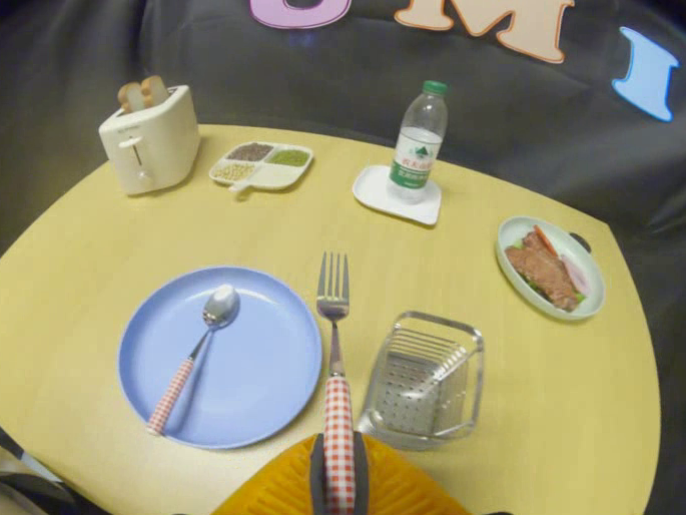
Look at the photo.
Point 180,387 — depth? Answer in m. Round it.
0.26 m.
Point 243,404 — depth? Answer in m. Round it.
0.27 m.
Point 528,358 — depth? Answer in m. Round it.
0.34 m.
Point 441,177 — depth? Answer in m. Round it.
0.60 m.
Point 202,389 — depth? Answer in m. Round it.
0.28 m.
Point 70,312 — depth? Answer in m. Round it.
0.33 m.
